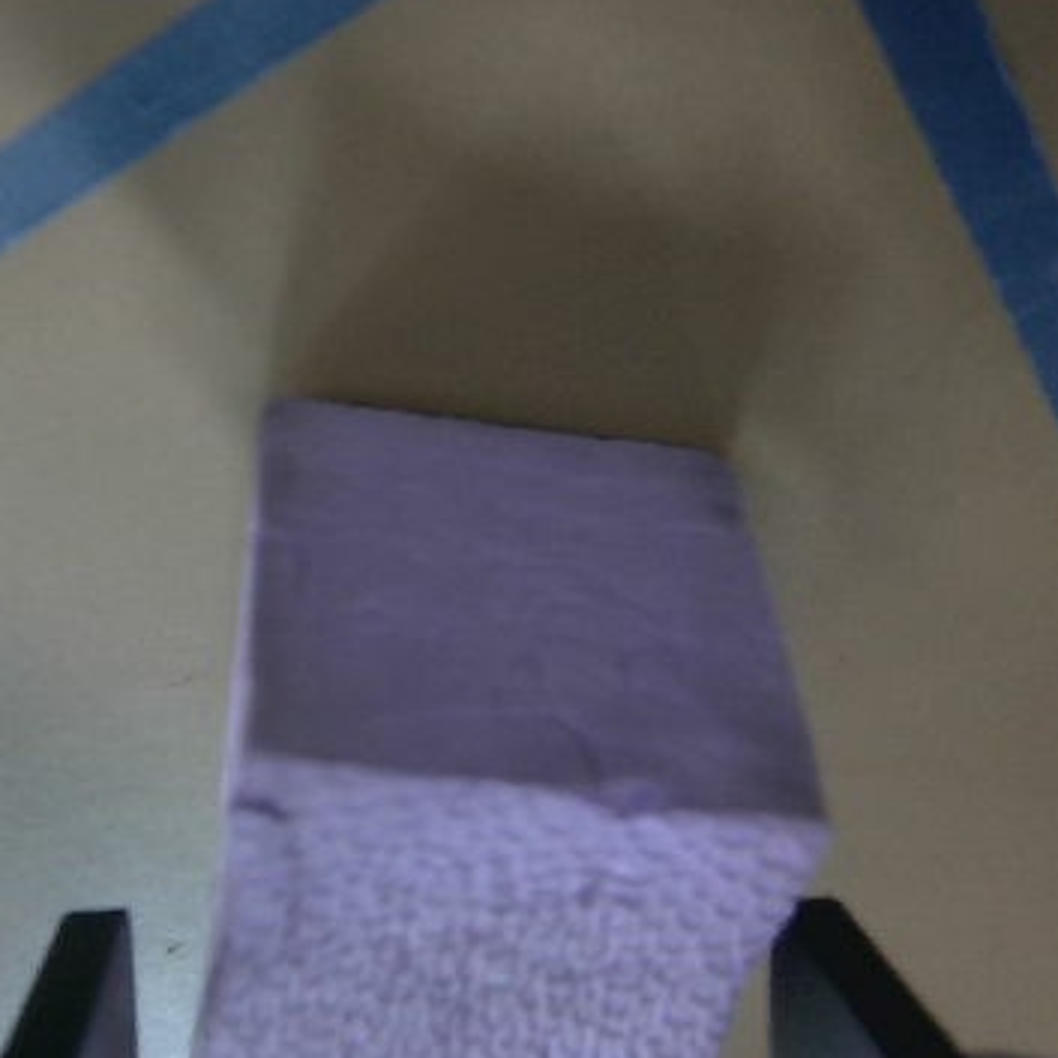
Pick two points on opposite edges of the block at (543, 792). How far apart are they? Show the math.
Real span ≈ 5.5 cm
Opposite edges: (241, 759), (825, 824)
Span in the image = √((825 − 241)² + (824 − 759)²) = 588 px
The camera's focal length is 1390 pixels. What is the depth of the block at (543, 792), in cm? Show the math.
Distance = focal length × real span / span in the image = 1390 × 5.5 / 588 = 13.0 cm
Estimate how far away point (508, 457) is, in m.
0.17
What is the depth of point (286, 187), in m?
0.16
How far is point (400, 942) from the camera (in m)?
0.13
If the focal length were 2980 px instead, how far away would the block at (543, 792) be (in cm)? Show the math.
Distance = focal length × real span / span in the image = 2980 × 5.5 / 588 = 27.9 cm
